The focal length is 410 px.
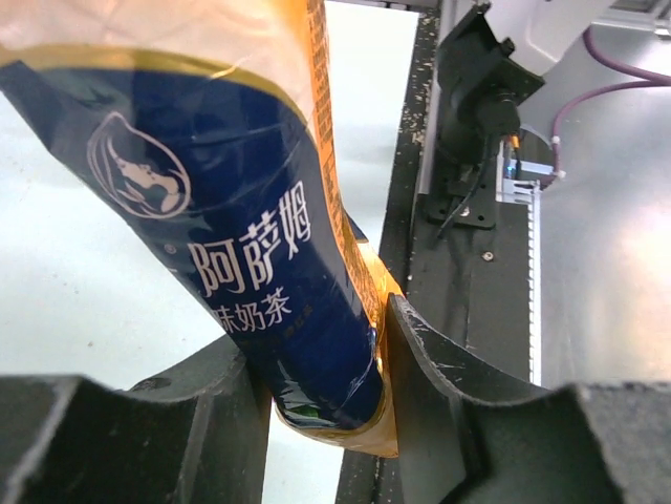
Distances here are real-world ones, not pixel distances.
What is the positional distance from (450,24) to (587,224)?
13.12 inches

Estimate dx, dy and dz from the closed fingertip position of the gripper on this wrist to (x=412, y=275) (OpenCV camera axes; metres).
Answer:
(0.074, 0.002, 0.255)

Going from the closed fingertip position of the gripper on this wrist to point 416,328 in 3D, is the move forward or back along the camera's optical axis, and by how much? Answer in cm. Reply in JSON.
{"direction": "back", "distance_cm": 4.1}

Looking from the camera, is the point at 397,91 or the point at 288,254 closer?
the point at 288,254

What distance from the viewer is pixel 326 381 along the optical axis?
0.110 meters

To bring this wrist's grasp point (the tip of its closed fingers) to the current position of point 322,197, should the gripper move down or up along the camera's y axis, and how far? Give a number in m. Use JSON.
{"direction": "up", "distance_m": 0.030}

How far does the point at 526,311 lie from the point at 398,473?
0.347 meters

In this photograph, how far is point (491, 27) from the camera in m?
0.334

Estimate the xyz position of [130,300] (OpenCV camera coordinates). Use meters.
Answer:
(-0.202, 0.044, 0.394)

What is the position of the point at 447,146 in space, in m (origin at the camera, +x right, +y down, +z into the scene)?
(0.115, -0.116, 0.437)

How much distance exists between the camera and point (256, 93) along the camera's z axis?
0.208 feet

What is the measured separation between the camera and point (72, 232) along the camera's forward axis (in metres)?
0.424

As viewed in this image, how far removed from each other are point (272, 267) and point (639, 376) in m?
0.417

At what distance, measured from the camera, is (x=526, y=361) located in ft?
1.209

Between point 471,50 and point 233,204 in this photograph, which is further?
point 471,50

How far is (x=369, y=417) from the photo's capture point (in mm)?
127

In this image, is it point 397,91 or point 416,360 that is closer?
point 416,360

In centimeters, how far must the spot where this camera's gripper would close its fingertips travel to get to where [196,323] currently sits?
27.4

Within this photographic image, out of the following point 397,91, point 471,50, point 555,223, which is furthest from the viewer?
point 397,91

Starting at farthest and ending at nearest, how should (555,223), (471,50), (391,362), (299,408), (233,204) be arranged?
(555,223), (471,50), (299,408), (391,362), (233,204)

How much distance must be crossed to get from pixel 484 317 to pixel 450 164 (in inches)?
6.66

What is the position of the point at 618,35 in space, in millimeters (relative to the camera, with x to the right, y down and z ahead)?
(378, -298, 550)

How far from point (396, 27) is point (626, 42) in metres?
0.308

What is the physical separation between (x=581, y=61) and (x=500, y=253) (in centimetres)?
32.0

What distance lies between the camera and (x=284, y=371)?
101 mm

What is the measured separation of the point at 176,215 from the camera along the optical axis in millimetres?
69

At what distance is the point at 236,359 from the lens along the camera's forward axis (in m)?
0.089
